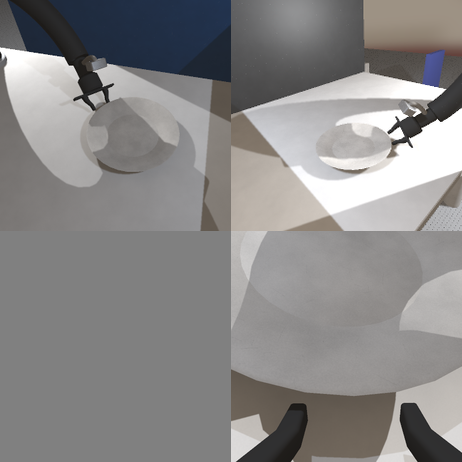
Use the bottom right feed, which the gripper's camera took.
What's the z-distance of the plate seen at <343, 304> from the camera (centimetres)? about 15.3 cm
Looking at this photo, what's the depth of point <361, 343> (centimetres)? about 13.2 cm
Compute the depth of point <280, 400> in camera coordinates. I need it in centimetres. about 11.8 cm
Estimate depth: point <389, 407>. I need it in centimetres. about 12.5 cm
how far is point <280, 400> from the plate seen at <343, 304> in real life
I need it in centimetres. about 7.2 cm
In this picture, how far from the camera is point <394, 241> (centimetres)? about 20.0 cm
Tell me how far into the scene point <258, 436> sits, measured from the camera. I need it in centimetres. about 10.8 cm
